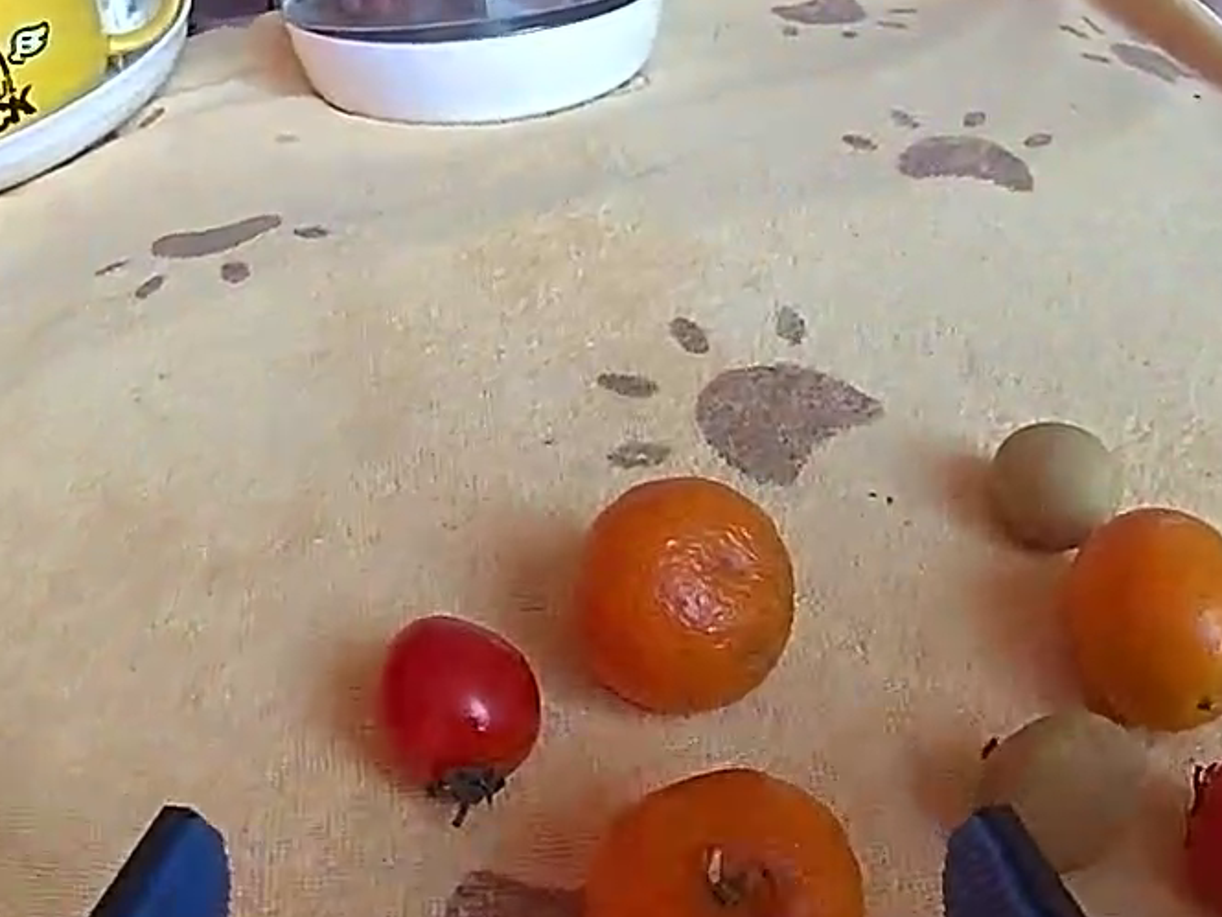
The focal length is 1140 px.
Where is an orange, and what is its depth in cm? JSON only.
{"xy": [727, 888], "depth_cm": 14.3}
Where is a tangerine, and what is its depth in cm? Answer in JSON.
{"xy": [1156, 597], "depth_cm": 17.8}
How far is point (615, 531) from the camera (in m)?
0.191
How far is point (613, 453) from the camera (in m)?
0.257
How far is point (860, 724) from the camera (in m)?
0.199
